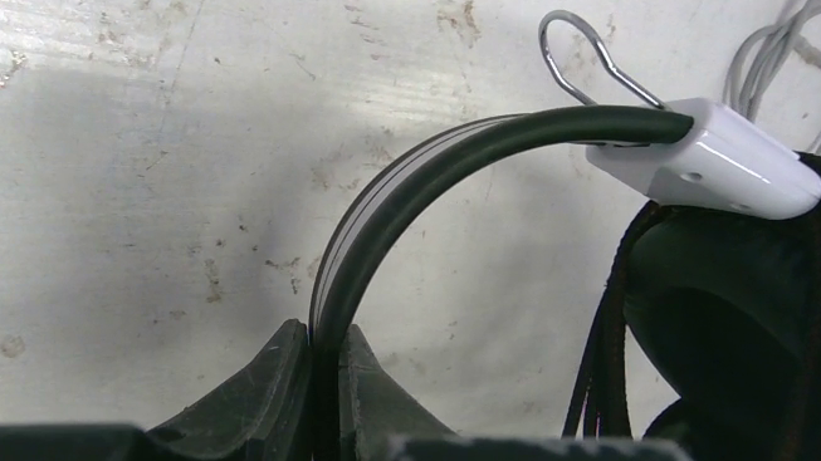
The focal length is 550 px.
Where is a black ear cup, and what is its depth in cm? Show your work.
Location: (718, 276)
Opposite edges: (624, 312), (804, 338)
Span in pixels = √((804 − 624)² + (338 − 312)²) = 182 px
Actual span ≈ 5.2 cm
Depth = focal length × actual span / span in pixels = 550 × 5.2 / 182 = 15.7 cm
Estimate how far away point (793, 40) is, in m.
0.290
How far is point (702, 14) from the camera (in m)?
0.263
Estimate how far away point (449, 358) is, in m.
0.242
